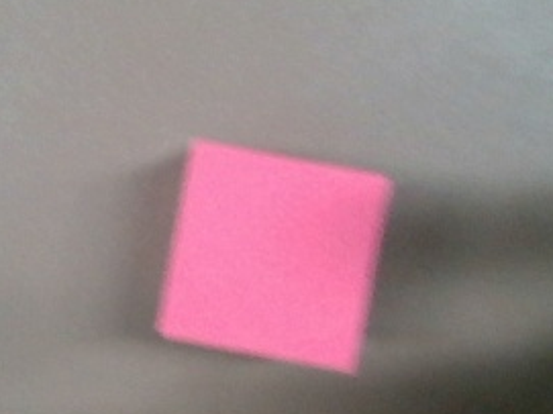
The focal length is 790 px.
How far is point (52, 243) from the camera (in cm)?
29.8
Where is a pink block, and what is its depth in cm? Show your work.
Position in the image: (280, 233)
Edge pixels: (174, 237), (373, 275)
Apparent size = √((373 − 174)² + (275 − 237)²) = 203 px
Actual size ≈ 6.0 cm
Depth = focal length × actual size ÷ apparent size = 790 × 6.0 ÷ 203 = 23.3 cm
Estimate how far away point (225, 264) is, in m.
0.235
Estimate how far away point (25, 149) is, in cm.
29.6
